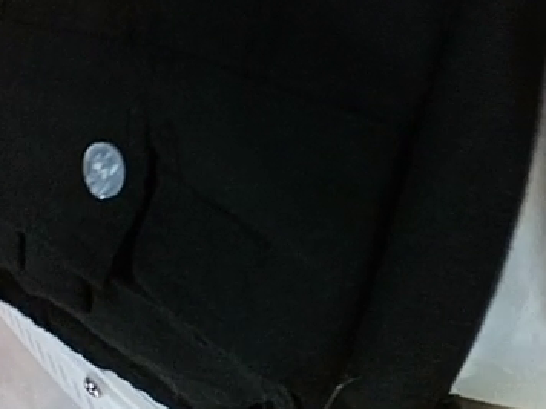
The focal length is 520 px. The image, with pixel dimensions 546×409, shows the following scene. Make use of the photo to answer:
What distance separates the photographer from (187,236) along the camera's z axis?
99mm

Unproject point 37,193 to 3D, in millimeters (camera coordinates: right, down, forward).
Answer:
(-59, -2, 122)

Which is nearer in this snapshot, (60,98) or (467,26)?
(467,26)

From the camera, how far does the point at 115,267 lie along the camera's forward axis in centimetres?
11.4

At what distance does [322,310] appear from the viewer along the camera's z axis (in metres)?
0.084

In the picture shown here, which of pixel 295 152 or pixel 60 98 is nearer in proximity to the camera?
pixel 295 152

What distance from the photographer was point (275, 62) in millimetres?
76

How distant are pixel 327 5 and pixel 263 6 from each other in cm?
1.1

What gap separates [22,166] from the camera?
12.3 cm

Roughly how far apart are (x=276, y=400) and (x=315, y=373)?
18 mm

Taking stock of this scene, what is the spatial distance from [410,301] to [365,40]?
0.038m

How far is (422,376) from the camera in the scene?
8.0 centimetres

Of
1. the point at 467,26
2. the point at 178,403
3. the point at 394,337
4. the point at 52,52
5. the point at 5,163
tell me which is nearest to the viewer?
the point at 467,26

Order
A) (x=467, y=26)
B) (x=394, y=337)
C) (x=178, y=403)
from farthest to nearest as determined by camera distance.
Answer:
(x=178, y=403) → (x=394, y=337) → (x=467, y=26)

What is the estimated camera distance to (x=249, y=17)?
7.7 cm

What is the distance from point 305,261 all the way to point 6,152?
0.293 ft

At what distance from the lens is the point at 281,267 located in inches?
3.41

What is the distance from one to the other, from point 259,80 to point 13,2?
79mm

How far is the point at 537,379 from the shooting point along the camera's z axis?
0.077 m

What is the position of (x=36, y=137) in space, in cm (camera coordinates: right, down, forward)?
(-5.7, -1.5, 11.7)

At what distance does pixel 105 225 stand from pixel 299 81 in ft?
0.194

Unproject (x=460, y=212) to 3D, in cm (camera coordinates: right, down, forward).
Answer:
(2.5, 0.1, 6.7)
